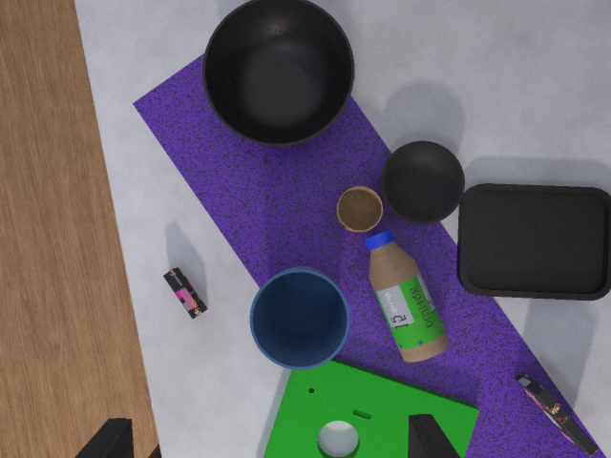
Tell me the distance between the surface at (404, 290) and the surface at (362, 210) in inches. 4.1 inches
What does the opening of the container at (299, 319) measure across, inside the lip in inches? 3.3 inches
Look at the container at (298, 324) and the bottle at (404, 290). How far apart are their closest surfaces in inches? 1.4 inches
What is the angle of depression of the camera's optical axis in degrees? 88°
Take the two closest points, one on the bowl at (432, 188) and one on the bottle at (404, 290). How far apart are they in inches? 0.6 inches
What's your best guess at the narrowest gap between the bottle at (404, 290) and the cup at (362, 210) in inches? 0.3 inches
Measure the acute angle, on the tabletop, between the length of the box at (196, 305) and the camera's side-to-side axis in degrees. 55°
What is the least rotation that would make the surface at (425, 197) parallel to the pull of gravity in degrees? 89°
